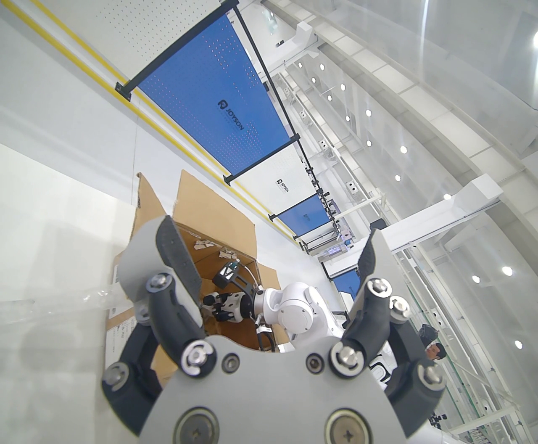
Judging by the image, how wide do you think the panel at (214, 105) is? roughly 90.4 centimetres
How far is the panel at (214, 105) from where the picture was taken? roughly 195.3 centimetres
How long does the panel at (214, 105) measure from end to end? roughly 136.9 centimetres
